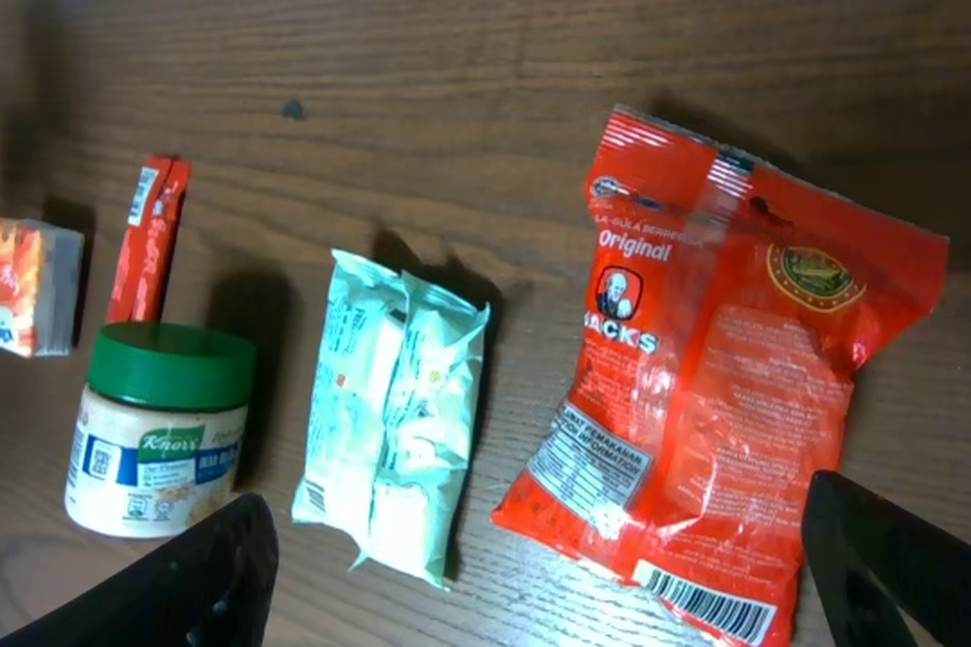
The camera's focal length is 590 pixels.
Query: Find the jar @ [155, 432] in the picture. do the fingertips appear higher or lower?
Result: lower
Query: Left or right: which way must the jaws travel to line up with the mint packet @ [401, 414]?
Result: left
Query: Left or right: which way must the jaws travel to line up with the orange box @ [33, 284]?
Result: left
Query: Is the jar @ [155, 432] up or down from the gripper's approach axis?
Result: down
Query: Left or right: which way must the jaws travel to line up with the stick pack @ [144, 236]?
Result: left
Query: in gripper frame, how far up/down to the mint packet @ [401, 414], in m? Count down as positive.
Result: 0.060
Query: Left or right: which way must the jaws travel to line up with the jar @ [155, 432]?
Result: left
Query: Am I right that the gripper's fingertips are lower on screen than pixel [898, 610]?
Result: no
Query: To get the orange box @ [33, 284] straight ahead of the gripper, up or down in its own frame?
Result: down
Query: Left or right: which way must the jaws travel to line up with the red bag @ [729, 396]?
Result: right
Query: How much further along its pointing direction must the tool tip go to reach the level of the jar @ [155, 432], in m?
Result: 0.126
